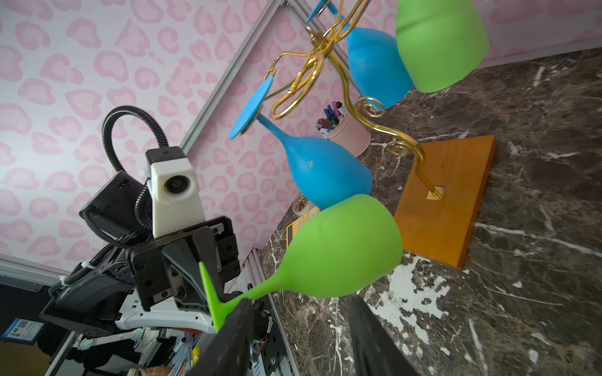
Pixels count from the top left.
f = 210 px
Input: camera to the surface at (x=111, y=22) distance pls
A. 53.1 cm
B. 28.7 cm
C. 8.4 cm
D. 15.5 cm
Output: A
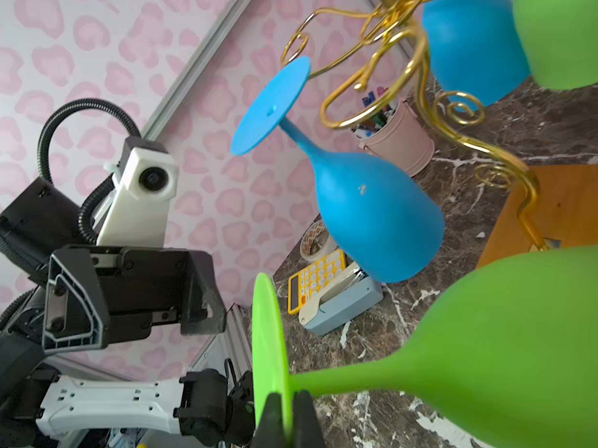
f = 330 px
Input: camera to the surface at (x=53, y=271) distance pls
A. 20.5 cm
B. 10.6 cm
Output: A
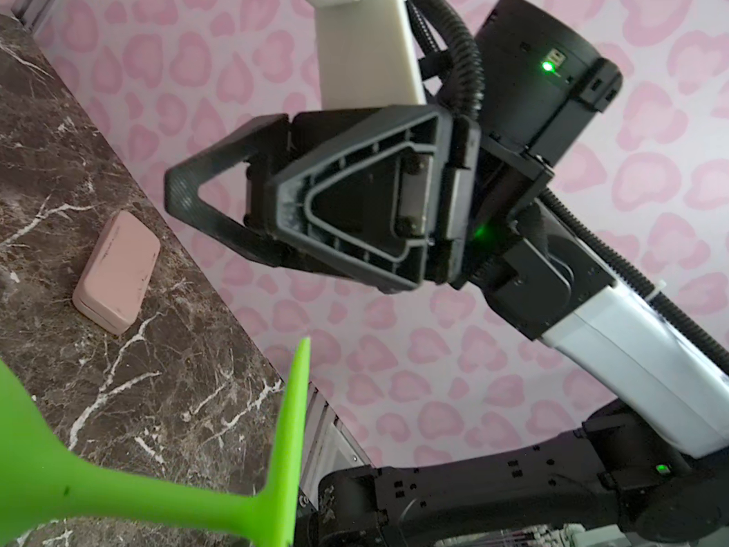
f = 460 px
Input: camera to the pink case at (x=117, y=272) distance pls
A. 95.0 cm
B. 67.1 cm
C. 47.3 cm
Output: C
